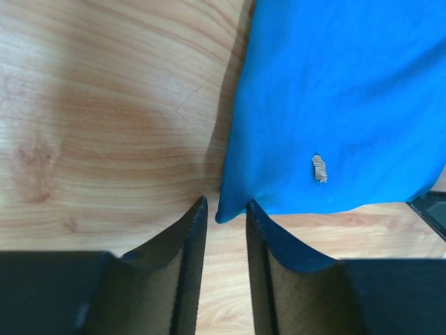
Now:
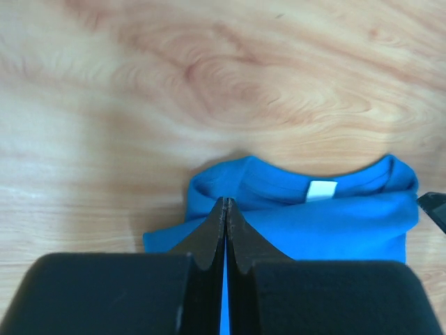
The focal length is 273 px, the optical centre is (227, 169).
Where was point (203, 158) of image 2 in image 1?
out of view
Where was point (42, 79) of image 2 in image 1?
out of view
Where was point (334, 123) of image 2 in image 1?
out of view
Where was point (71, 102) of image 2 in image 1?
out of view
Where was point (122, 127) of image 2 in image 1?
out of view
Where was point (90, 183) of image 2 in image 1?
out of view
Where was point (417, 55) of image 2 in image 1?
out of view
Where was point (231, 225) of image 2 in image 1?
on the gripper
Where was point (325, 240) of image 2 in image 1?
out of view
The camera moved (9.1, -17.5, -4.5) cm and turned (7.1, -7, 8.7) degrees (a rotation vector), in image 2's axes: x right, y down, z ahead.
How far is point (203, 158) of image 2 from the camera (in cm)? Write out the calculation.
Match in image 1: out of view, so can't triangulate
Depth ≈ 16.5 cm
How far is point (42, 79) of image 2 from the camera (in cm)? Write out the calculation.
Match in image 1: out of view, so can't triangulate
Depth ≈ 12.2 cm
